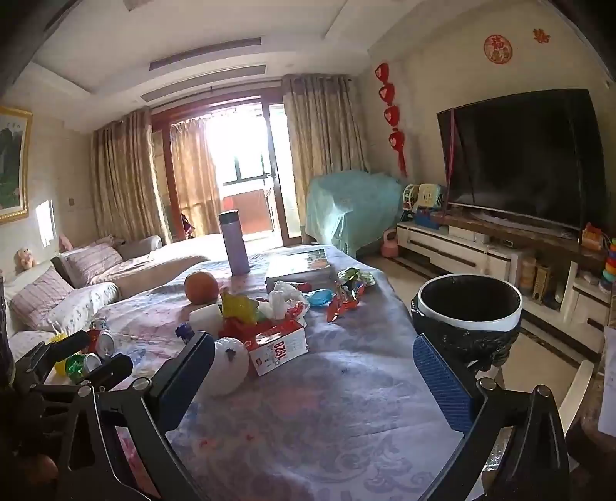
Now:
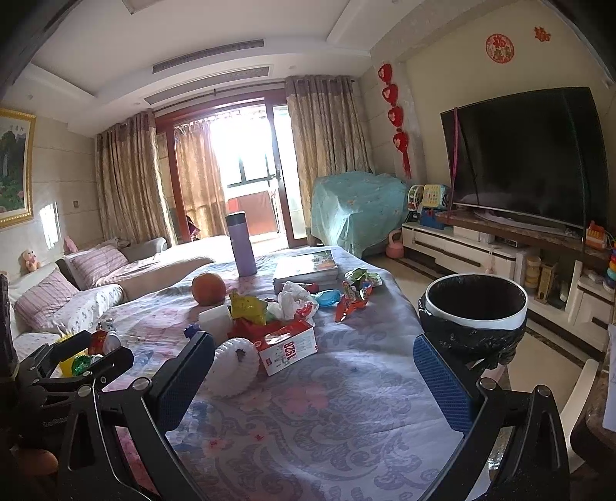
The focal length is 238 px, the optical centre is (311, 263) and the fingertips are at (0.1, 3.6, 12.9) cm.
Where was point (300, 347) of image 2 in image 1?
[291, 347]
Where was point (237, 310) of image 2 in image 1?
[228, 309]
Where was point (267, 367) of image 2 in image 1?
[258, 367]
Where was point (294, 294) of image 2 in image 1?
[285, 293]
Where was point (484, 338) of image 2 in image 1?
[478, 339]
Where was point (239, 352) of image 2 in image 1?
[229, 352]
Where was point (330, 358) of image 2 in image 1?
[321, 358]
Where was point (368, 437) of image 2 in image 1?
[358, 439]
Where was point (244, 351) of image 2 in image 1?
[234, 351]
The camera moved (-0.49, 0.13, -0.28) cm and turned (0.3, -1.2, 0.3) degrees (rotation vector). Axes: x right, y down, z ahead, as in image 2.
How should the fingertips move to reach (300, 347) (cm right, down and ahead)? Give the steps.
Match in image 1: (291, 347)
Lens distortion: small
Corrected for the turn = (291, 347) rotated by (-0.3, 1.2, -0.3) degrees = (296, 348)
Parallax in x = 296 − 300 = -4 px, too small to triangulate
Estimated depth ≈ 30.7 cm
Right of the camera ≈ -1.5 cm
Down from the camera ≈ 11.2 cm
Offset = (right, down, depth) − fingertips = (-1.5, 11.2, 30.7) − (0.1, 3.6, 12.9) = (-1.6, 7.6, 17.8) cm
Between the fingers? no
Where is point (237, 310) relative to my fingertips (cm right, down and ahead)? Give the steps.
Match in image 1: (228, 309)
Lens distortion: small
Corrected for the turn = (228, 309) rotated by (-0.3, 1.2, -0.3) degrees = (234, 310)
Parallax in x = 234 − 237 = -3 px, too small to triangulate
Estimated depth ≈ 32.4 cm
Right of the camera ≈ -10.6 cm
Down from the camera ≈ 6.6 cm
Offset = (right, down, depth) − fingertips = (-10.6, 6.6, 32.4) − (0.1, 3.6, 12.9) = (-10.7, 3.0, 19.5) cm
Between the fingers? no
